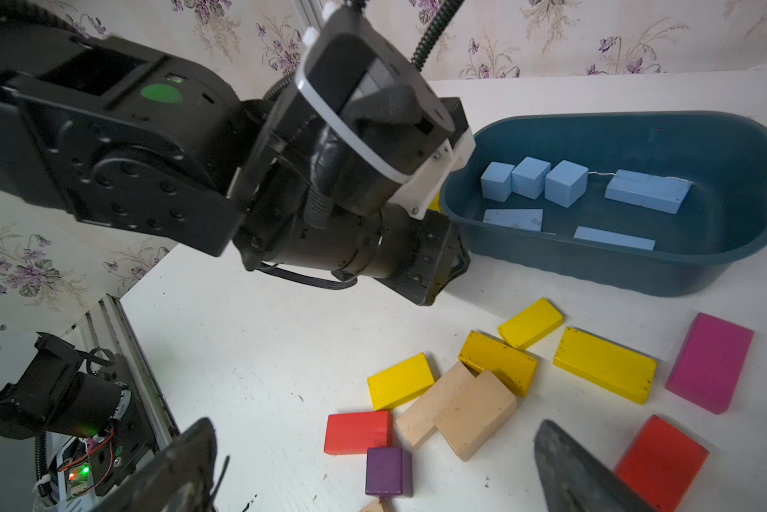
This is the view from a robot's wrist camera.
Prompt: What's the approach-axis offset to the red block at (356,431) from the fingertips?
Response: 11.5 centimetres.

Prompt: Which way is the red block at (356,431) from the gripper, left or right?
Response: Left.

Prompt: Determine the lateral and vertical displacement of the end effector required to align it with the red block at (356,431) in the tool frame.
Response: Left by 2.0 centimetres, then down by 15.5 centimetres.

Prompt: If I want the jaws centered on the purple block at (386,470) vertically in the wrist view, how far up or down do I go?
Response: Down by 14.8 centimetres.

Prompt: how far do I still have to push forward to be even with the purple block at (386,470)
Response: 8.0 centimetres.

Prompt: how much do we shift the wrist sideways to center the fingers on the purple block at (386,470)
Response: Right by 0.6 centimetres.

